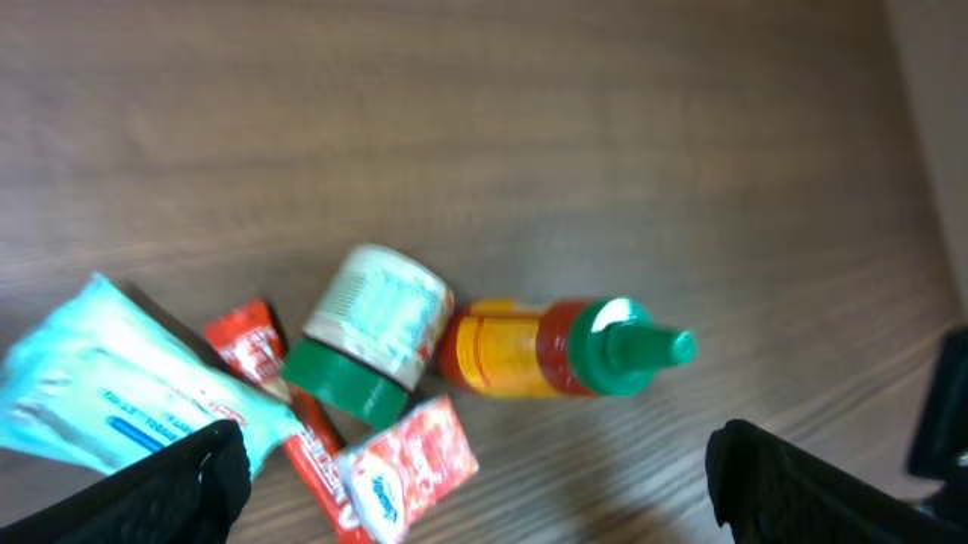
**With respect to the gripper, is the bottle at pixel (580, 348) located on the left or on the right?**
Relative to the gripper, the bottle at pixel (580, 348) is on the right.

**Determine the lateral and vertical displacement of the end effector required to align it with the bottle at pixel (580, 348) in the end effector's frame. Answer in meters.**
In the gripper's frame, pointing the fingers straight at the bottle at pixel (580, 348) calls for a shift of 0.040 m right and 0.046 m down.

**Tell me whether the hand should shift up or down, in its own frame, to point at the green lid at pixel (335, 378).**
In the gripper's own frame, pointing straight at the green lid at pixel (335, 378) requires the gripper to move down.

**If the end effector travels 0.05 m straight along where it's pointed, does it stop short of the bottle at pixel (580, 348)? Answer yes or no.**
yes

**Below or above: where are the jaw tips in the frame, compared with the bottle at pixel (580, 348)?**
In the frame, the jaw tips are below the bottle at pixel (580, 348).

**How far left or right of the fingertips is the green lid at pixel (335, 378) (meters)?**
With respect to the gripper tips, the lateral displacement of the green lid at pixel (335, 378) is 0.071 m left.

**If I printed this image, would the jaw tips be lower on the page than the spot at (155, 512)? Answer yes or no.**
No.

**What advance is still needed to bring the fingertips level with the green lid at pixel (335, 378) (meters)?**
The axial distance from the jaws to the green lid at pixel (335, 378) is 0.116 m.

